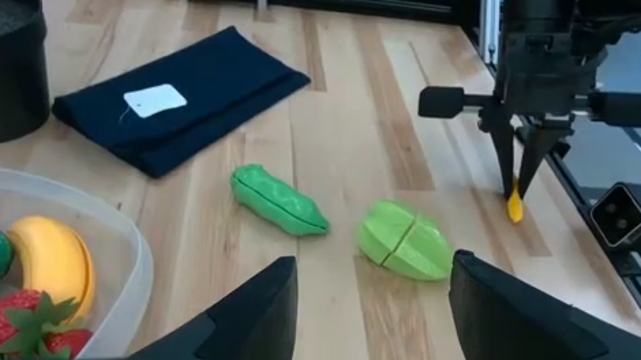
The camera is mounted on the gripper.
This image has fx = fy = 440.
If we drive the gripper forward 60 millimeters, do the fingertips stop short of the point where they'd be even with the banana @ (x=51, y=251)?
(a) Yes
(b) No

a

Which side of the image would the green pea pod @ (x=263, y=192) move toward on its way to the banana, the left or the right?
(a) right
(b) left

b

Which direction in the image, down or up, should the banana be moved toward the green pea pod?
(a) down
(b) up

b

